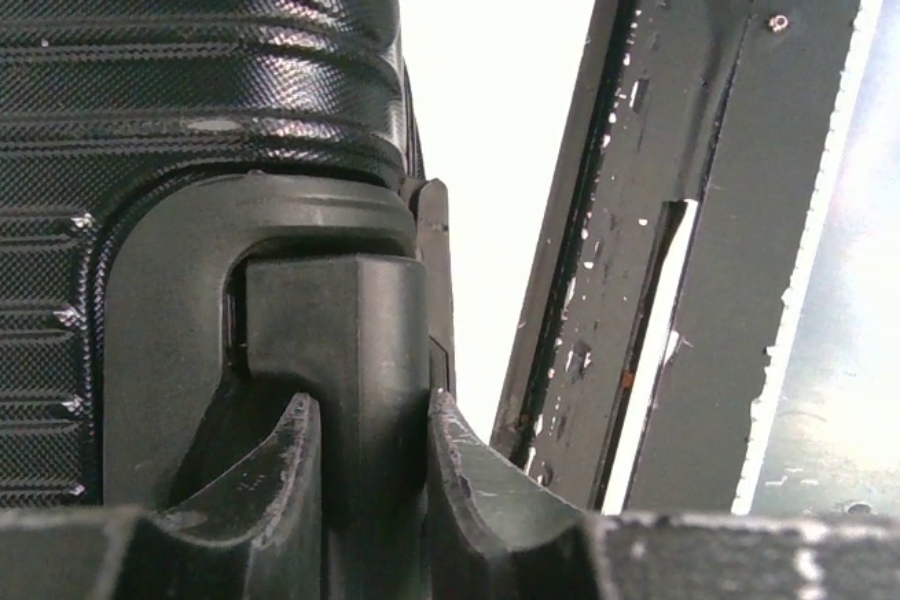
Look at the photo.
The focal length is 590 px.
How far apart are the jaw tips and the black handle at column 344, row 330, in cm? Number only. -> 3.3
